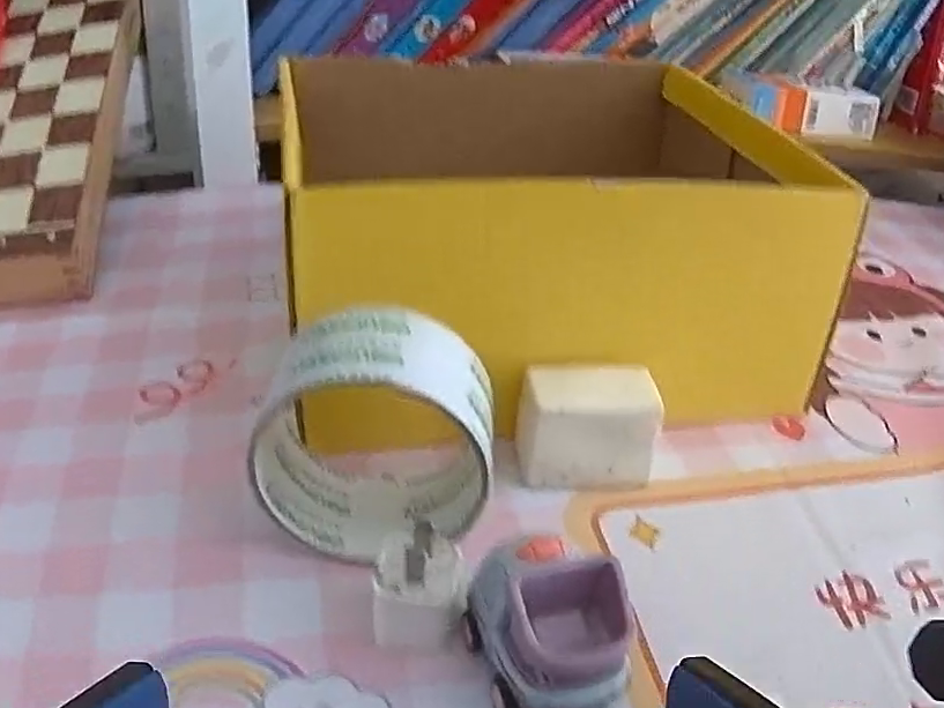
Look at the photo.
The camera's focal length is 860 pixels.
Input: If the photo were rotated 90 degrees counterclockwise, would the white plug adapter appear above or below the pale foam block at x=588, y=427?
Output: Below
Input: If the white plug adapter is tapped gently on its right side as the camera sees it, so it shifts a bit, are the pale foam block at x=588, y=427 and the white plug adapter closer together or further apart afterwards?
Output: Further apart
